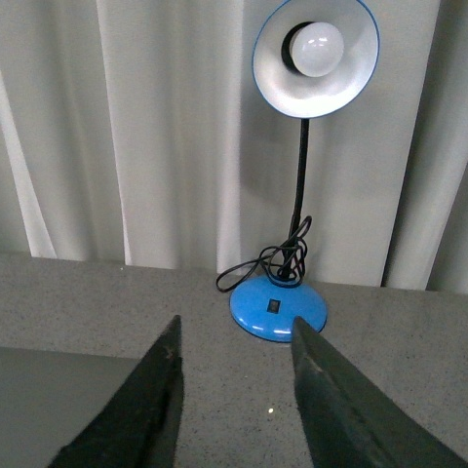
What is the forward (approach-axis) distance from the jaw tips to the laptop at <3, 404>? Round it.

Approximately 0.20m

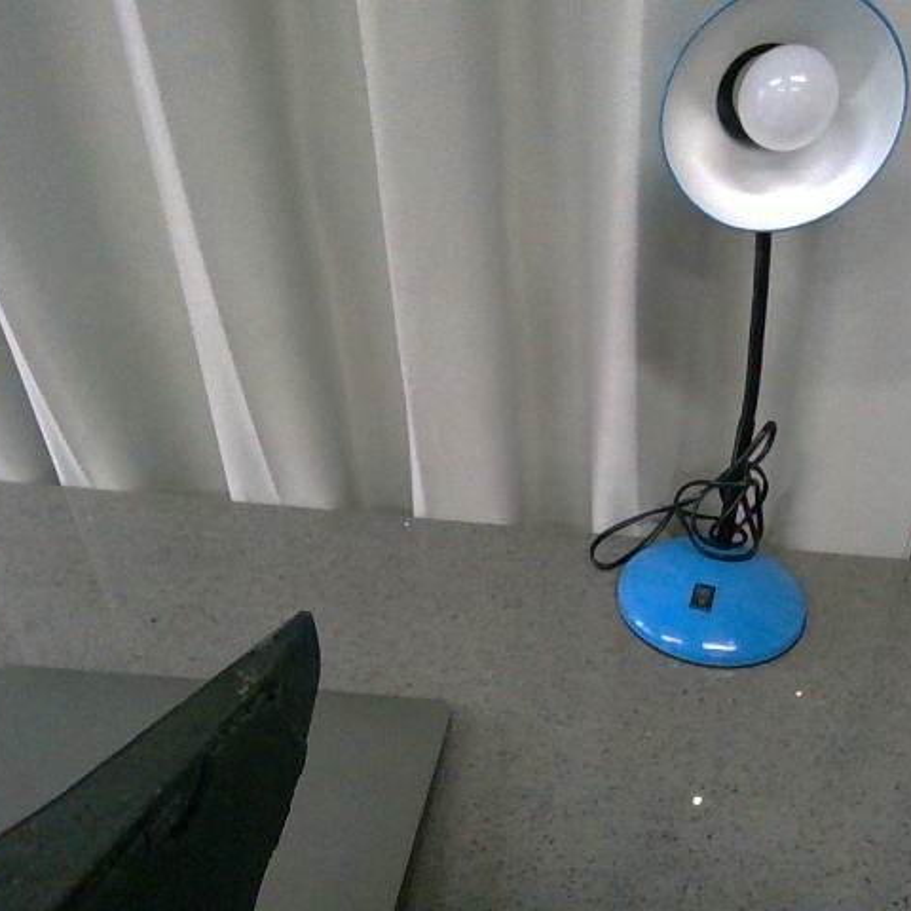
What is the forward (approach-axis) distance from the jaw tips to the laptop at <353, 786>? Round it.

Approximately 0.20m

